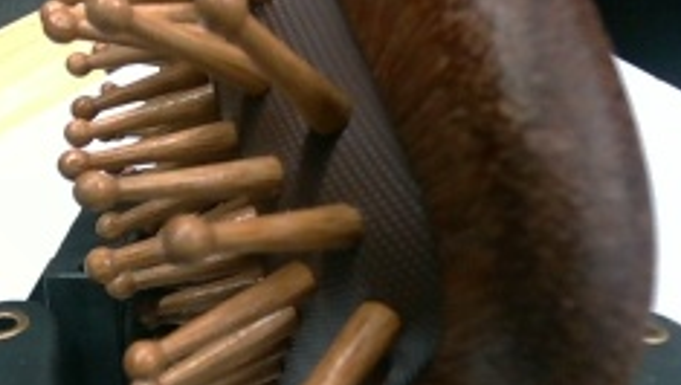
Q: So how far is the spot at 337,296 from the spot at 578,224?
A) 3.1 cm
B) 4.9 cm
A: A)
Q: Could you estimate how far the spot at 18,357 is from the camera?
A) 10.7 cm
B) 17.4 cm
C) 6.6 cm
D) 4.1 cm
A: C)
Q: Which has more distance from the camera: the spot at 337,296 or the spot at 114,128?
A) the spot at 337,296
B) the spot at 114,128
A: B)
